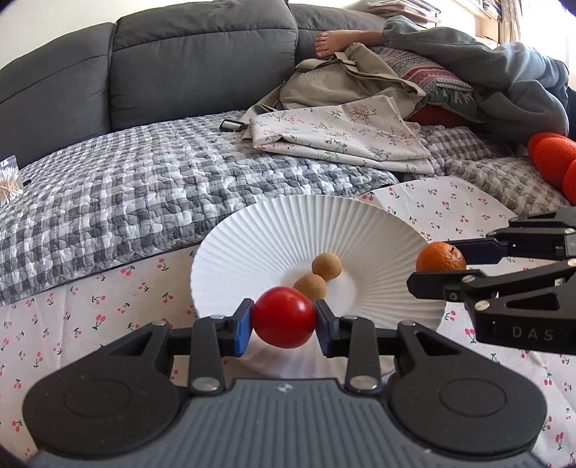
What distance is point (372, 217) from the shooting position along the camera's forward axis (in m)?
0.276

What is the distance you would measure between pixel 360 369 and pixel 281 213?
22.9 cm

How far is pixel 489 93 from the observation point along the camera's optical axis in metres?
0.461

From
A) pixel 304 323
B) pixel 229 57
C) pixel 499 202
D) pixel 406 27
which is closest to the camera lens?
pixel 304 323

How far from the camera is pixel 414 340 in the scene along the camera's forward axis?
0.255 ft

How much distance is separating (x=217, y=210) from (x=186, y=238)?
0.048 meters

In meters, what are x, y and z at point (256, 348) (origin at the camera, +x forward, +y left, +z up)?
(0.161, 0.017, -0.068)

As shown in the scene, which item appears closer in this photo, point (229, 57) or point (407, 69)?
point (407, 69)

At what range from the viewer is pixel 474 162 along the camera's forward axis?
0.393m

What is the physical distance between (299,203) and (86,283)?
0.857 ft

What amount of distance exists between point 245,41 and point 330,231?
2.261 feet

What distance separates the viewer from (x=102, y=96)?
1.853ft

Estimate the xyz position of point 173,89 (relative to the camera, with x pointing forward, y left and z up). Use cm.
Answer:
(60.2, 30.1, 41.5)

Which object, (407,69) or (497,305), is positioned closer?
(497,305)

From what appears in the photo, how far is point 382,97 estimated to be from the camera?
0.476m

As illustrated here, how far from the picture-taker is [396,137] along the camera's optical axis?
43.7 cm

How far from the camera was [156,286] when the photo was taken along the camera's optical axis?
0.243m

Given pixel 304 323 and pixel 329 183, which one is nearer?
pixel 304 323

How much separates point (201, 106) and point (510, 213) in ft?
2.452

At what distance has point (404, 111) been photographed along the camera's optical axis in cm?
50.8

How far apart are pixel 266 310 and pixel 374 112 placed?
0.496 m

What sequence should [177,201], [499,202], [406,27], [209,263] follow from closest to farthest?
1. [209,263]
2. [177,201]
3. [499,202]
4. [406,27]

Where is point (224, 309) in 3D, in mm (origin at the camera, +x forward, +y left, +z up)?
(188, 44, -49)
